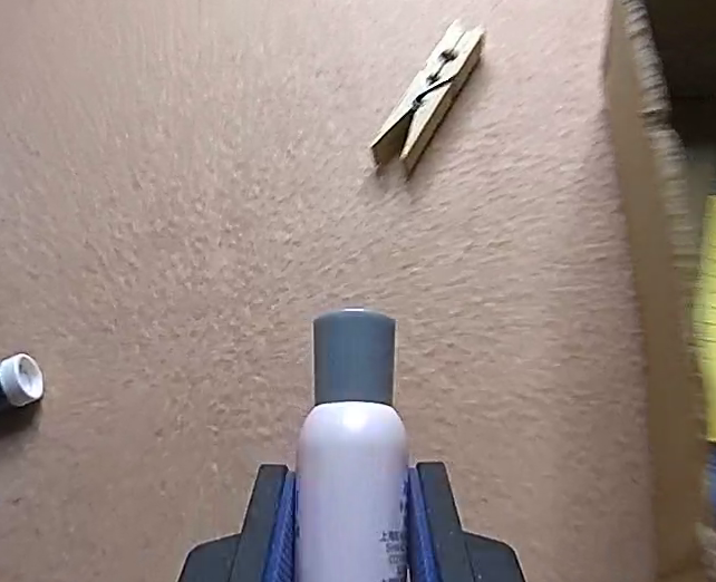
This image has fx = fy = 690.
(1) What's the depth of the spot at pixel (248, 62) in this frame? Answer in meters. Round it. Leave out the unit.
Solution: 0.25
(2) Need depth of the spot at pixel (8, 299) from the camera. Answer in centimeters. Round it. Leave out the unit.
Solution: 22
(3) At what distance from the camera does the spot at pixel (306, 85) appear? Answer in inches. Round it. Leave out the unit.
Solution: 9
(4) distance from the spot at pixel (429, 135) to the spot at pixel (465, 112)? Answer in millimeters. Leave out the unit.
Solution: 16
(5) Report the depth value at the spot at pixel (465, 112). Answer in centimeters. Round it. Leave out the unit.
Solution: 22
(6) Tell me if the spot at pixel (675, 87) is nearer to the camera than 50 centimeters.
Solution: Yep.
